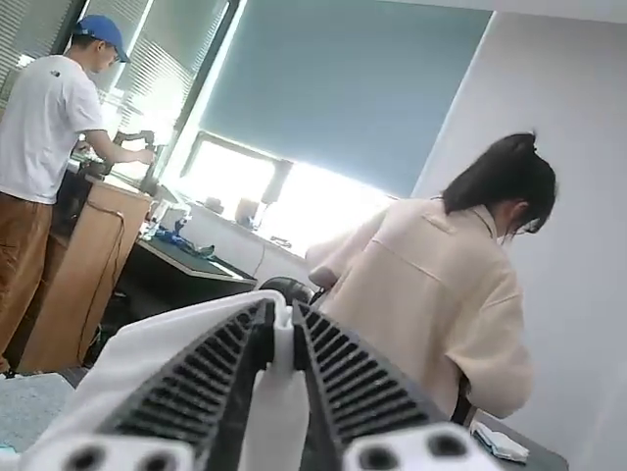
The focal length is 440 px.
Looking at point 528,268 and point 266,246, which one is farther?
point 266,246

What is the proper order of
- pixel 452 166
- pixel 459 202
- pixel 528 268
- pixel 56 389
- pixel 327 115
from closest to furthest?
pixel 56 389, pixel 459 202, pixel 528 268, pixel 452 166, pixel 327 115

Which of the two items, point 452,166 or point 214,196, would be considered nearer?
point 452,166

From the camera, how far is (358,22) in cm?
247.7

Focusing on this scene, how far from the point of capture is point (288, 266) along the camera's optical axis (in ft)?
8.292

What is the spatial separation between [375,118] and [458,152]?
1.692 feet

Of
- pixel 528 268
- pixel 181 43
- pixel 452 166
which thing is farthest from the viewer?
pixel 181 43

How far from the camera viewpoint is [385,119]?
2.307m

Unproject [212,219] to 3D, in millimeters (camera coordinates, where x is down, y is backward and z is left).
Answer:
(-65, -2829, 608)

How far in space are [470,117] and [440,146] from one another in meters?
0.182

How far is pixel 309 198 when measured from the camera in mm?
2548

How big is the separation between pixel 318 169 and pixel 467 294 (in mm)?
1749

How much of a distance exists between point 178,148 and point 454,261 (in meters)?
2.475

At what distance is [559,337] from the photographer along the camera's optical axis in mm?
1686

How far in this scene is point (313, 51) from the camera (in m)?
2.593

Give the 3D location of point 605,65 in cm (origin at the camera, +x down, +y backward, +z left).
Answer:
(-65.3, -177.2, -118.5)

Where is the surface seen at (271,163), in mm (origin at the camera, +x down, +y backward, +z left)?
(-402, -2708, 220)

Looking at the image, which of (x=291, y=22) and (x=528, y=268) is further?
(x=291, y=22)

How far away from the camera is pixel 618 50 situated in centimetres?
175.2

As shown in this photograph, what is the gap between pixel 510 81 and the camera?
6.401ft

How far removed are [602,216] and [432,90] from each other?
95.7cm

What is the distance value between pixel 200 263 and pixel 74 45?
1134mm

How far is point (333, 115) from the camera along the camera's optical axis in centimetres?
246.8
